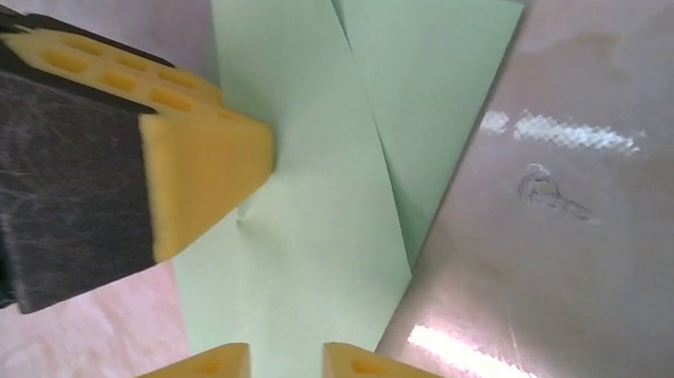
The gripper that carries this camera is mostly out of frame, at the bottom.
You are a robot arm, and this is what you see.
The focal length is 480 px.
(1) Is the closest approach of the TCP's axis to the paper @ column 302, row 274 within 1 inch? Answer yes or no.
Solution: yes
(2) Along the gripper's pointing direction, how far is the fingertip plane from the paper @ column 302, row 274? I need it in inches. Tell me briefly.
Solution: Approx. 1.8 inches.
